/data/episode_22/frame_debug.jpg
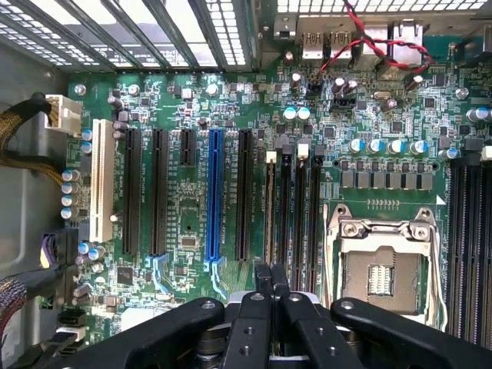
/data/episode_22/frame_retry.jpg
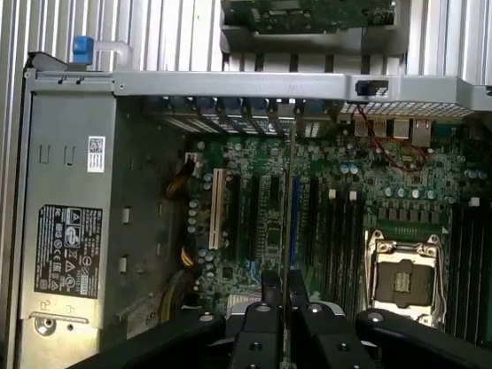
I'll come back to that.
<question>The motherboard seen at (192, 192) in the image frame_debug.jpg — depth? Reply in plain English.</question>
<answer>The motherboard seen at (192, 192) in the image frame_debug.jpg sits about 21.7 cm away.</answer>
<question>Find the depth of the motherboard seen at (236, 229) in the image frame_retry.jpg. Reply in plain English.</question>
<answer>It's 37.3 cm away.</answer>
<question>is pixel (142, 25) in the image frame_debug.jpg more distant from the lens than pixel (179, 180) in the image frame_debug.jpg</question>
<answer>no</answer>
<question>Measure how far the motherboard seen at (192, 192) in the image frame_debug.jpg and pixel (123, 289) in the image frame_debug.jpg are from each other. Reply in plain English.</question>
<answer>It comes to 8.9 cm.</answer>
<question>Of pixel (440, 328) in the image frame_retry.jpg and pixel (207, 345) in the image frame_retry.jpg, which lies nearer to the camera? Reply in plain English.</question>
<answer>The closer one is pixel (207, 345) in the image frame_retry.jpg.</answer>
